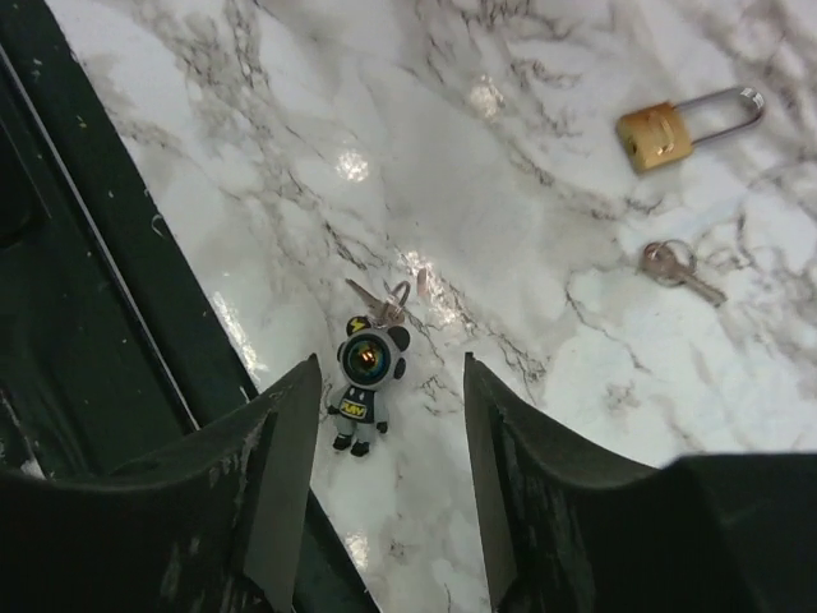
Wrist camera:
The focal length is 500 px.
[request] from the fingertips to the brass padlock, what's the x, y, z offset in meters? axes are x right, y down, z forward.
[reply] (0.124, -0.104, 0.092)
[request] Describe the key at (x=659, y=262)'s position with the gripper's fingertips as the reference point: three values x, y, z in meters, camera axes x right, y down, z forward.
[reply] (0.124, -0.042, 0.089)
